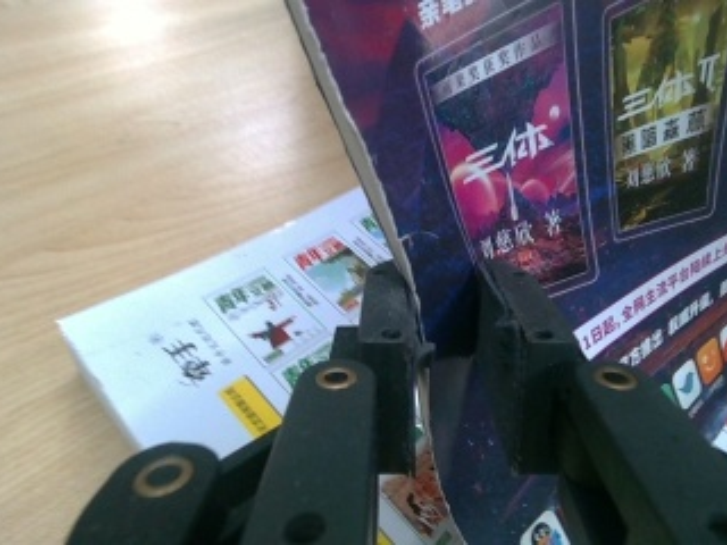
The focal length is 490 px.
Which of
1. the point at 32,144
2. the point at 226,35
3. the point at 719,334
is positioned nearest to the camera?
the point at 719,334

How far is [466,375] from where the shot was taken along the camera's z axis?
0.344 ft

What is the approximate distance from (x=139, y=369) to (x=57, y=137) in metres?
0.158

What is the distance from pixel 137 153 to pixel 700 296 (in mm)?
249

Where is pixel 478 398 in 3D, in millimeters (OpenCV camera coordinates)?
(25, 28, 107)

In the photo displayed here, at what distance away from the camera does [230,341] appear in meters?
0.159

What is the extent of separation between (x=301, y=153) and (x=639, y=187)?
0.576ft

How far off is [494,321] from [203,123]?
0.745ft

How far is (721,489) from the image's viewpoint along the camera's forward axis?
48 mm

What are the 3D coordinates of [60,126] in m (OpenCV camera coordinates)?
(-0.150, -0.073, 0.253)

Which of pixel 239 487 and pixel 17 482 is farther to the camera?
pixel 17 482

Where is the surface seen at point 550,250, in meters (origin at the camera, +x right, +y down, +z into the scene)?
(0.046, -0.005, 0.119)

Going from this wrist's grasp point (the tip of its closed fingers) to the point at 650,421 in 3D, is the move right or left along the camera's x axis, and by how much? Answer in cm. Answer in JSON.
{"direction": "right", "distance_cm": 1.9}

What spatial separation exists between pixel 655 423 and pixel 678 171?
103mm

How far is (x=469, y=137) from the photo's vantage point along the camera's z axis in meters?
0.096

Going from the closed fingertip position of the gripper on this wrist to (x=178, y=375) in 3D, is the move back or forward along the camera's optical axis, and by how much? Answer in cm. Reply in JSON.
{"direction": "forward", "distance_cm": 3.6}

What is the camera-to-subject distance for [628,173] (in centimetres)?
12.4

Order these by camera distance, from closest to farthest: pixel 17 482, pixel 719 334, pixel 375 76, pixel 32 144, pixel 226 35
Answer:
pixel 375 76 → pixel 17 482 → pixel 719 334 → pixel 32 144 → pixel 226 35

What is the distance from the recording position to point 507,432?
80mm

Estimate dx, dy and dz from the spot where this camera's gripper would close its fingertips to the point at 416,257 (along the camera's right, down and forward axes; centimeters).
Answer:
(-0.6, -1.0, -1.8)

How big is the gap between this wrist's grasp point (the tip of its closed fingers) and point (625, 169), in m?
0.062

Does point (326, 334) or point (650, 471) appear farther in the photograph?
point (326, 334)

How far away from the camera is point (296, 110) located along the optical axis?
0.943 ft

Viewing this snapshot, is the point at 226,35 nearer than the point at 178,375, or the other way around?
the point at 178,375

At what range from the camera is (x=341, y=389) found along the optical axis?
2.68 inches

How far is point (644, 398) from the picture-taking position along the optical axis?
0.205 ft

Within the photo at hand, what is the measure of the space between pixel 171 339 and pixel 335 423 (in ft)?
0.363
